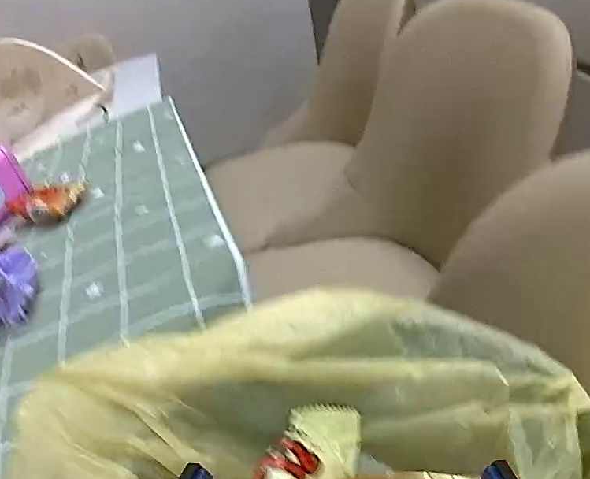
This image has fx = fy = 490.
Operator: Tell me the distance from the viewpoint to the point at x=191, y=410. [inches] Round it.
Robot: 7 in
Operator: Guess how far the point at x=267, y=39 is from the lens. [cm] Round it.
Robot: 209 cm
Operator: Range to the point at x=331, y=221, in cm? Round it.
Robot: 92 cm
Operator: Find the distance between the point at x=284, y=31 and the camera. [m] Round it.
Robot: 2.09 m
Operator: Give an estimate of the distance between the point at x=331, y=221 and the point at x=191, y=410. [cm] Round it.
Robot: 76 cm
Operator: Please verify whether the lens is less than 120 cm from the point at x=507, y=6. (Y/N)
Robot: Y
